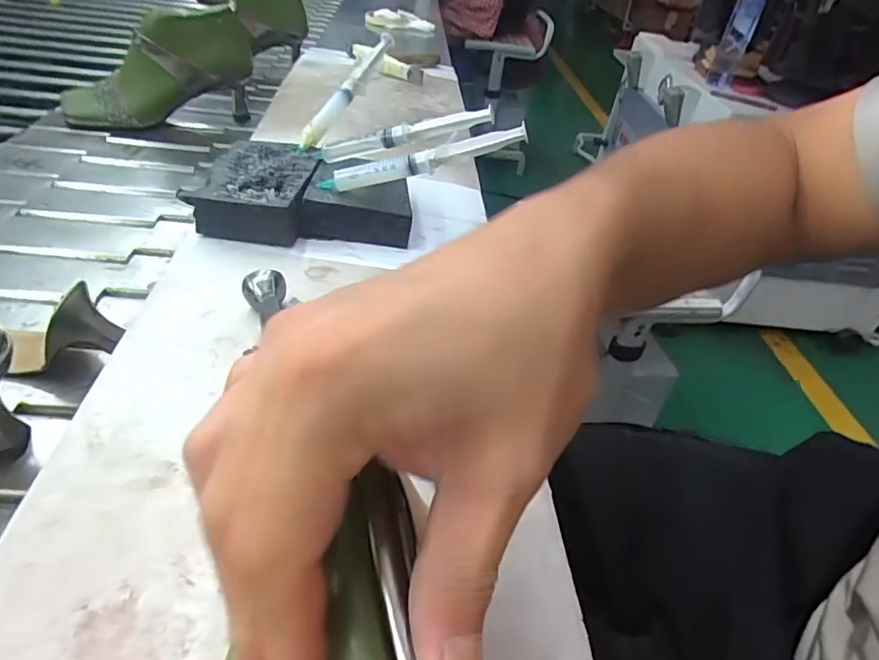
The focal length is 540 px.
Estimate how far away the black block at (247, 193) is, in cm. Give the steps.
Edge pixels: (176, 193), (304, 193)
Physical size ≈ 10.9 cm
Size in the image = 304 - 176 = 128 px
Depth = focal length · physical size / size in the image = 540 · 10.9 / 128 = 46.0 cm
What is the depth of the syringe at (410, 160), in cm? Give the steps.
Edge pixels: (317, 187), (527, 135)
Physical size ≈ 16.7 cm
Size in the image = √((527 - 317)² + (187 - 135)²) = 216 px
Depth = focal length · physical size / size in the image = 540 · 16.7 / 216 = 41.8 cm
